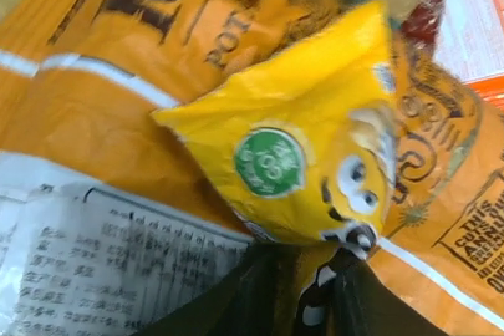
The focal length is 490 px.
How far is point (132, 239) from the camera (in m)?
0.112
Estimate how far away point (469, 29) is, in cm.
20.3
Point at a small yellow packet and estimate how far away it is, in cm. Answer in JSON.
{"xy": [291, 141], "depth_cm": 11.2}
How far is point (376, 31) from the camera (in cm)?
12.2
